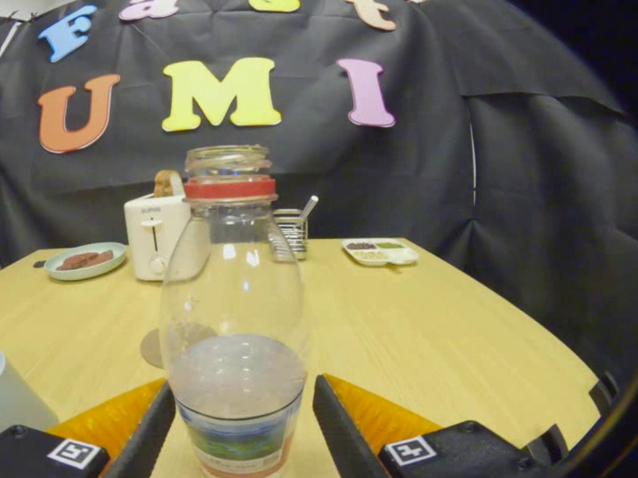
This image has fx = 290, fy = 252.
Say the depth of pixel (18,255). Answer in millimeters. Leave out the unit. 634
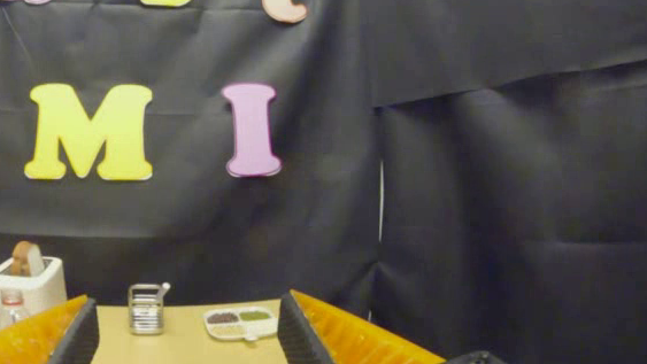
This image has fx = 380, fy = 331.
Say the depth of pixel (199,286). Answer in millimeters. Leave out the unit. 952
